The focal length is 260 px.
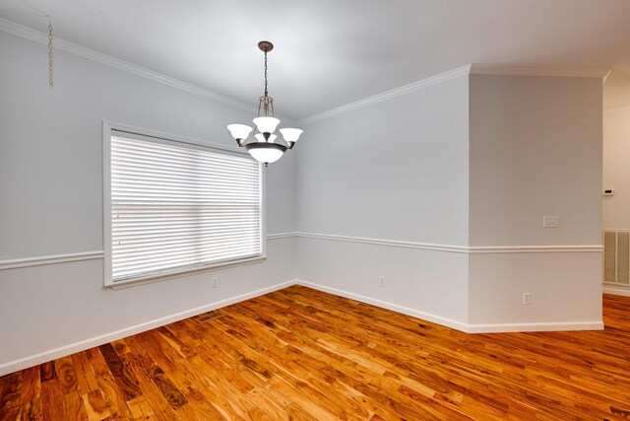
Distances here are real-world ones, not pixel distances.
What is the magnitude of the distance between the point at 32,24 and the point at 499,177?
14.6ft

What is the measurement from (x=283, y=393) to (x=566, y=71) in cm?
405

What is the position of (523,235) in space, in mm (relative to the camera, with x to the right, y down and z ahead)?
(2222, 263, 2775)

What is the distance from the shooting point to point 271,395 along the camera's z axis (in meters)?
1.87

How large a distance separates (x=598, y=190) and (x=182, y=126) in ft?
15.2

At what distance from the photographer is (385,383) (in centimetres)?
200

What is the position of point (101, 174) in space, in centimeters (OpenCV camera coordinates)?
(-208, -36, 254)

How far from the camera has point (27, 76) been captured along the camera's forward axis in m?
2.19

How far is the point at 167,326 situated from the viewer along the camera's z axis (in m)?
2.93

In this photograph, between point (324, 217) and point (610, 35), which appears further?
point (324, 217)

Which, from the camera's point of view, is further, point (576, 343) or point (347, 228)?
point (347, 228)

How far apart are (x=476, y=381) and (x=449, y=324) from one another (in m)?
0.92

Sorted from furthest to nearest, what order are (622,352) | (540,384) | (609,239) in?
(609,239), (622,352), (540,384)

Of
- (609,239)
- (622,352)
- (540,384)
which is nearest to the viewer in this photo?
(540,384)

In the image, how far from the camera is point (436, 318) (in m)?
3.00

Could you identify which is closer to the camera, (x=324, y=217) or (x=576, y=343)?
(x=576, y=343)

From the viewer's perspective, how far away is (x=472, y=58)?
2586 millimetres

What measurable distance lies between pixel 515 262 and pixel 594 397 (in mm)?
1232

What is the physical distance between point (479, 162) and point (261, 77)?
2.57m

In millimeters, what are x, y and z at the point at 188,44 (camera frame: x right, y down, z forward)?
(-1146, -1498, 2355)

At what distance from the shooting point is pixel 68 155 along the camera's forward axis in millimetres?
2361

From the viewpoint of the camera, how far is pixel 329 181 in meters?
4.04

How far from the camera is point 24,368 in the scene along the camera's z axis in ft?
7.06
